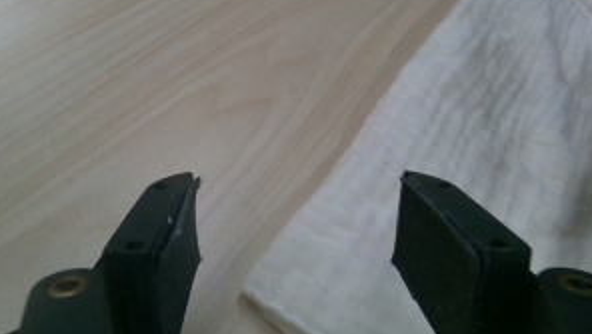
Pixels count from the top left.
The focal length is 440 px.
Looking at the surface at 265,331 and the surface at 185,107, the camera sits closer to the surface at 265,331.
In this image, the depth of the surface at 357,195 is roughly 17 cm.
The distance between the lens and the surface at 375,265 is 16 cm.
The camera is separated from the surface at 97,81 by 17 cm.
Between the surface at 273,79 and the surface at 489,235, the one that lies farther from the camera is the surface at 273,79.
